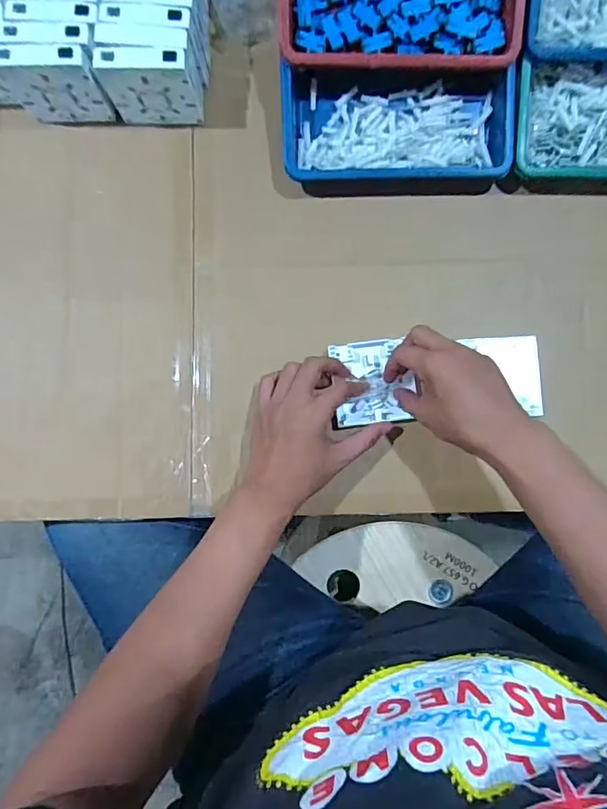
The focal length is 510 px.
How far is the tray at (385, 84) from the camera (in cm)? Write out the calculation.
Edge pixels: (281, 129), (515, 133)
Actual size ≈ 24.8 cm
Size in the image = √((515 - 281)² + (133 - 129)²) = 234 px
Depth = focal length × actual size / size in the image = 510 × 24.8 / 234 = 54.1 cm
